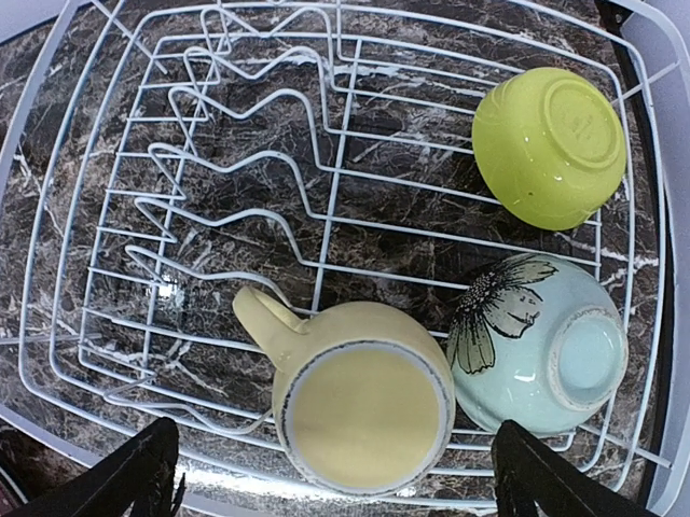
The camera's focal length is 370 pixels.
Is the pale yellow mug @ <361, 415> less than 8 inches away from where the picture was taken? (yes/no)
Yes
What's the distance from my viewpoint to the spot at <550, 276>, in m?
0.175 metres
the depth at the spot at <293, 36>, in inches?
10.5 inches
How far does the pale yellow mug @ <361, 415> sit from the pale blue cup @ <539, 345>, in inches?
4.0 inches
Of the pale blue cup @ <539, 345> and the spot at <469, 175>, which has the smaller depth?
The pale blue cup @ <539, 345>
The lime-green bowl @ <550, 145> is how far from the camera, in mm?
177 millimetres
